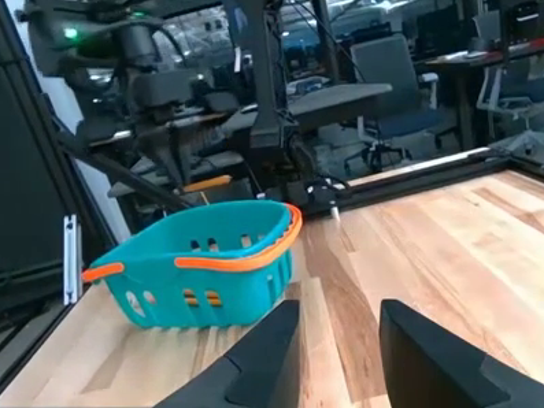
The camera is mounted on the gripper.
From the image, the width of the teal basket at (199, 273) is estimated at 9 inches.
